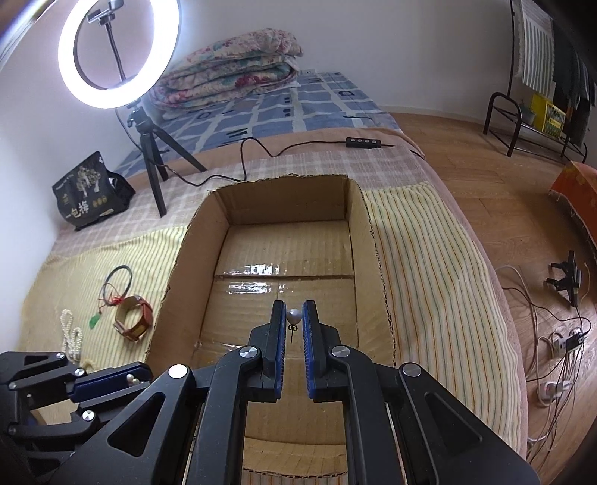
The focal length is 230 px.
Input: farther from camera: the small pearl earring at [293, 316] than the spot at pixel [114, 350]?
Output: No.
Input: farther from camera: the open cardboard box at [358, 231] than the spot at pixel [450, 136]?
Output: No.
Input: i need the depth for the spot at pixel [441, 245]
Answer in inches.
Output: Roughly 9.0 in from the viewpoint.
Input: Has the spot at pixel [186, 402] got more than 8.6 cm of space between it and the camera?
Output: No.
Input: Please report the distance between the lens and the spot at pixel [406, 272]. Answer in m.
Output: About 0.219 m.
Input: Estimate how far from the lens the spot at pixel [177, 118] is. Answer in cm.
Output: That's 88.9 cm.
